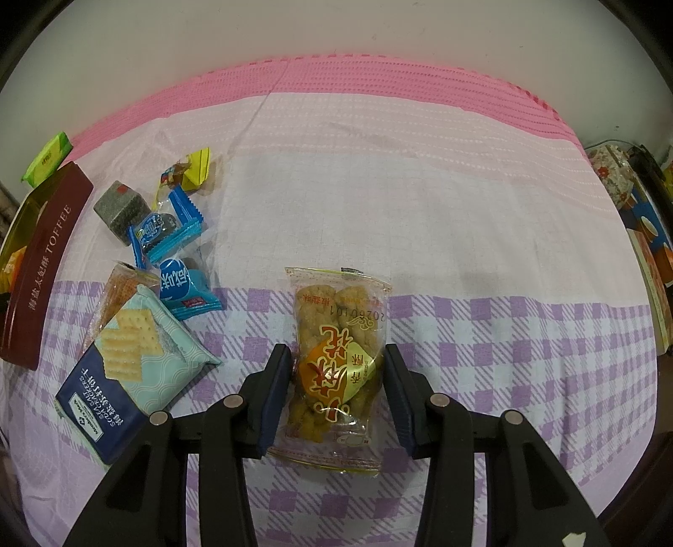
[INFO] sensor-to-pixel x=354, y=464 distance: 9.8 cm.
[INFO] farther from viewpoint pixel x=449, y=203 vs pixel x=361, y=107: Pixel x=361, y=107.
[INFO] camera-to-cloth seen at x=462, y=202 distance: 16.3 cm.
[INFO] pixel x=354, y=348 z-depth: 10.6 cm.
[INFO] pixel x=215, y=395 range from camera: 11.3 cm.
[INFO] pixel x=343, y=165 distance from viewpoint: 17.7 cm.
